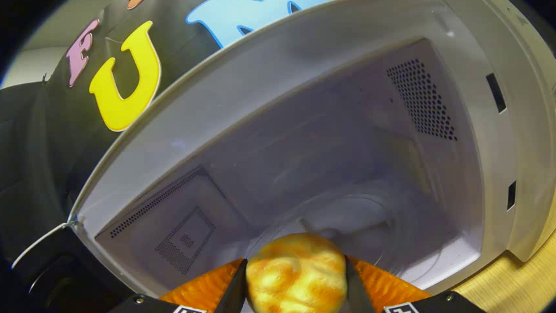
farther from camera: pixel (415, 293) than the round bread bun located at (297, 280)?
no
